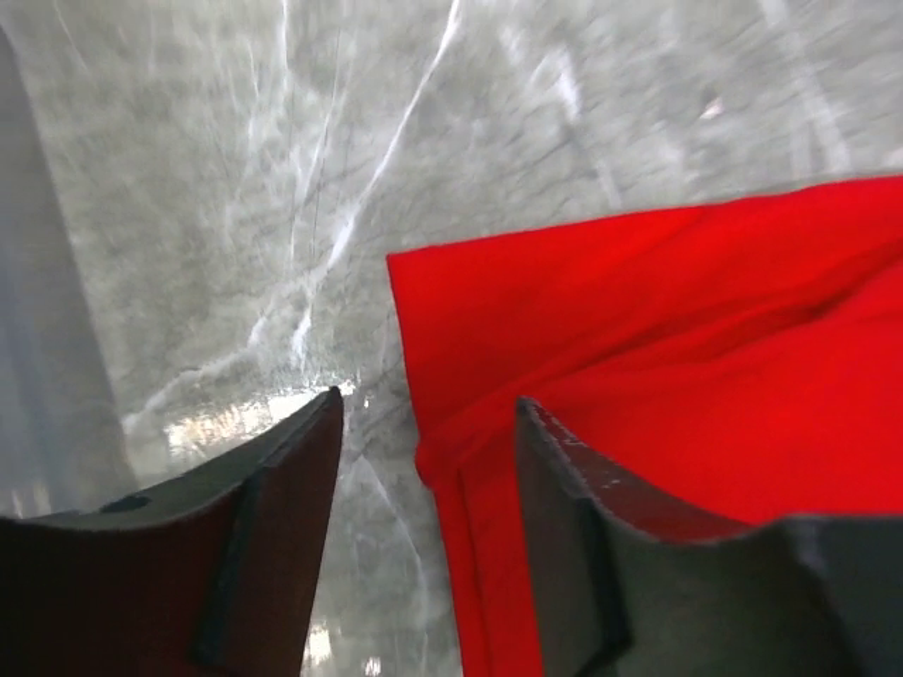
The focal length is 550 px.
How big is the gap between the gripper tips and the cloth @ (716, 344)? Give it in centimeters. It's 12.4 cm.
